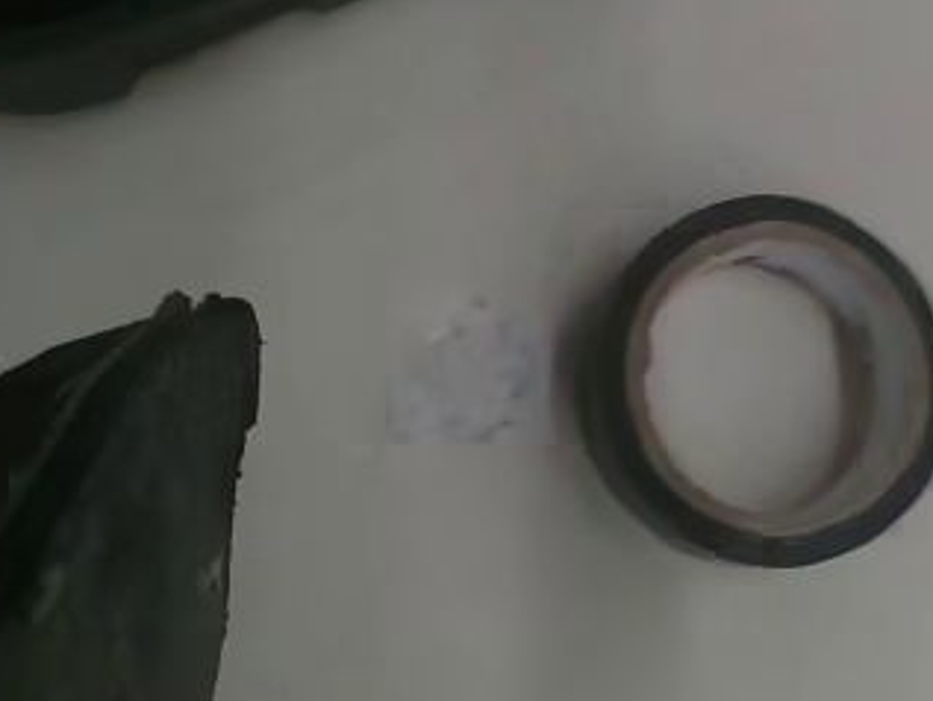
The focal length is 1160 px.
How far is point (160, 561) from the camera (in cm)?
7.5
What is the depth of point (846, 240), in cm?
16.9
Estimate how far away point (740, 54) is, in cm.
18.6
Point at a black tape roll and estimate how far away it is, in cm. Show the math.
Location: (899, 384)
Edges: (627, 269), (909, 505)
Size in the image = √((909 − 627)² + (505 − 269)²) = 368 px
Actual size ≈ 5.1 cm
Depth = focal length × actual size / size in the image = 1160 × 5.1 / 368 = 16.1 cm
